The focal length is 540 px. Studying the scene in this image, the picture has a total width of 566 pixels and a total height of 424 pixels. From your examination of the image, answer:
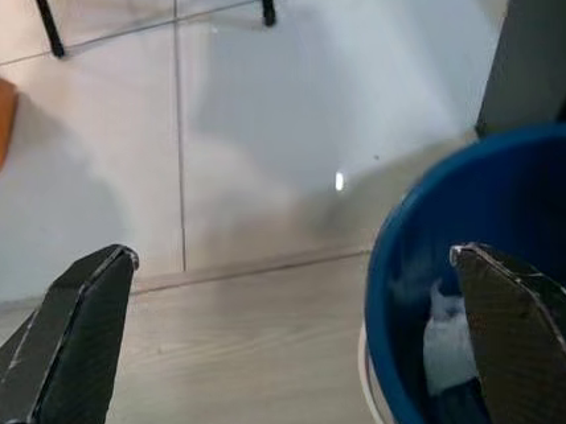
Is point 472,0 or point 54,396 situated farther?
point 472,0

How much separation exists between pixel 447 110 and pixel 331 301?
12.78 inches

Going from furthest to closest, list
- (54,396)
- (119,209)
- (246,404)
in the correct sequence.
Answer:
(119,209), (246,404), (54,396)

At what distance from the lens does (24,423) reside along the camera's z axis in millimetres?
62

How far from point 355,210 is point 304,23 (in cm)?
34.4

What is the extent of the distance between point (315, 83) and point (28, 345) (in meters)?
0.78

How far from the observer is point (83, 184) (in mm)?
799

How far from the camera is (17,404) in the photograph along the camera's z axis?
0.211ft

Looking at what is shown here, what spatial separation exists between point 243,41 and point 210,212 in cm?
30.6

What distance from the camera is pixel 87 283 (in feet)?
0.28

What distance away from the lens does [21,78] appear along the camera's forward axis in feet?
2.97

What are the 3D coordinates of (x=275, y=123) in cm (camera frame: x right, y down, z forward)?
(-1.1, -13.2, 80.0)

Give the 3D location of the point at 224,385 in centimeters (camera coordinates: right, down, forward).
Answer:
(-7.1, 20.7, 63.8)

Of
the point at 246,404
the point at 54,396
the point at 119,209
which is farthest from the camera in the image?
the point at 119,209

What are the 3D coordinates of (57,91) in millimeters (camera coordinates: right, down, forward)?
(-379, -202, 882)

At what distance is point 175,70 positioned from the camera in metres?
0.87

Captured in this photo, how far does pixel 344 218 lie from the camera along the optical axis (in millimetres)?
717

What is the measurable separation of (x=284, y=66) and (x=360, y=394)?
49.7 centimetres

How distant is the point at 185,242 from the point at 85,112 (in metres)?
0.30

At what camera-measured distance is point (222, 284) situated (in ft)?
2.29

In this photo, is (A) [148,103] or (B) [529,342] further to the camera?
(A) [148,103]

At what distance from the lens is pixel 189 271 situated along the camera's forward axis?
2.346 feet

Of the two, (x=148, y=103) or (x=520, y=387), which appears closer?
(x=520, y=387)
